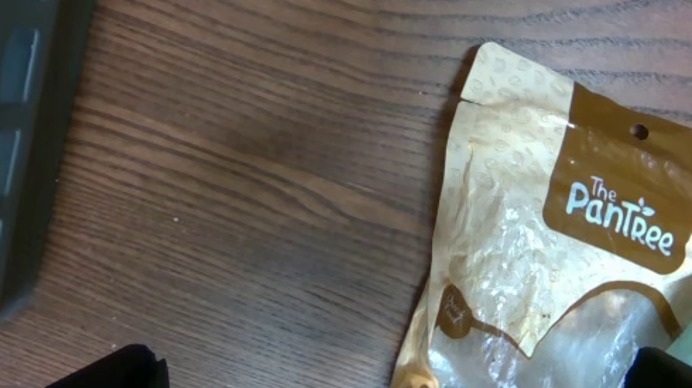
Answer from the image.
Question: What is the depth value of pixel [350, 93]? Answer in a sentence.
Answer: The z-distance from the camera to pixel [350, 93] is 207 mm.

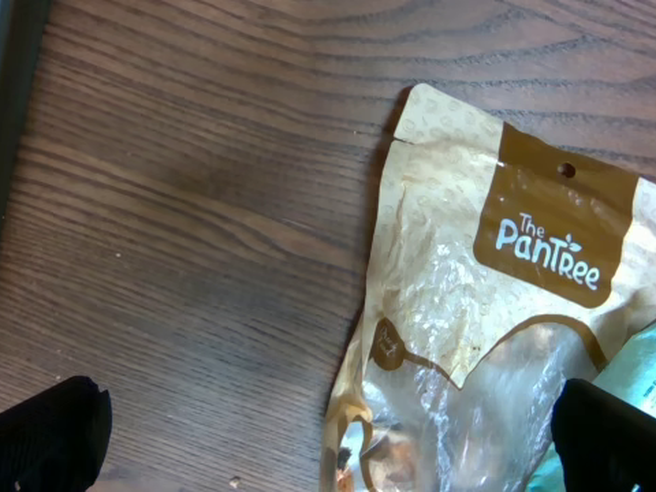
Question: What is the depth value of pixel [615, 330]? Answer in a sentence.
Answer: The z-distance from the camera to pixel [615, 330] is 203 mm.

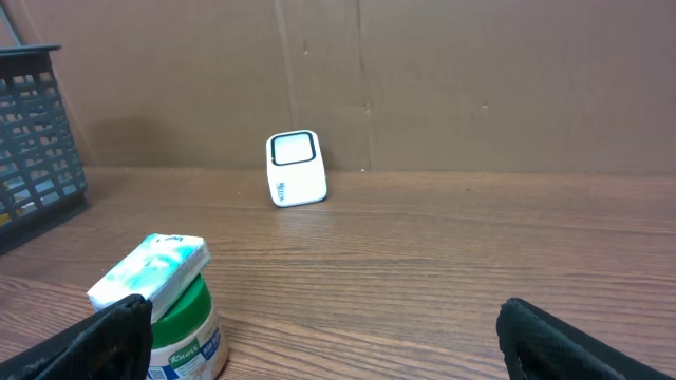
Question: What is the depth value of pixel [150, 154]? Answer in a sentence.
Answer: The z-distance from the camera to pixel [150, 154] is 831 mm.

